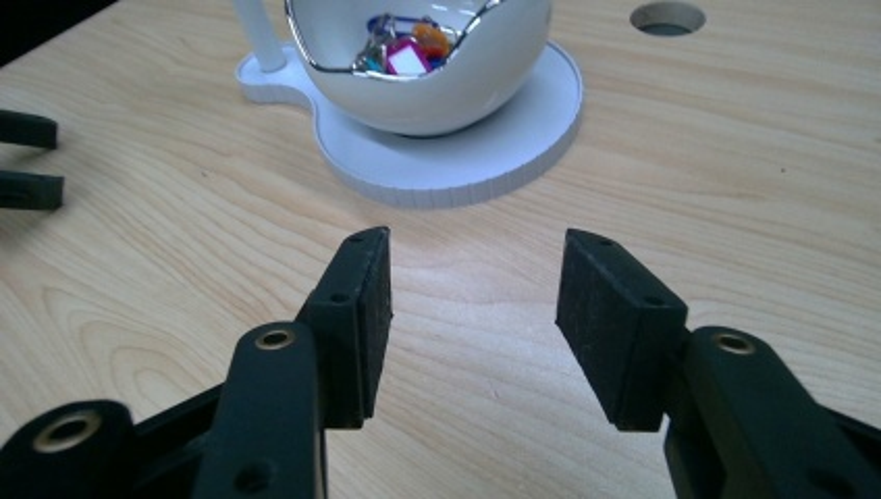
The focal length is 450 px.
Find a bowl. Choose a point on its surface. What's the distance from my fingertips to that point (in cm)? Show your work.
Where the fingertips would meet: pixel (475, 275), depth ≈ 11.2 cm
Bowl: pixel (426, 104), depth ≈ 21.1 cm
Forward = object depth - fingertip depth = 21.1 - 11.2 = 9.9 cm
Right of the fingertips ≈ -1.5 cm
Down from the fingertips ≈ -7.4 cm
Straight-line distance = √(forward² + right² + down²) = √(9.9² + (-1.5)² + (-7.4)²) = 12.5 cm
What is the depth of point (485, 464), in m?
0.168
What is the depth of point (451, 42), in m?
0.264
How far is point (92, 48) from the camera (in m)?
0.434
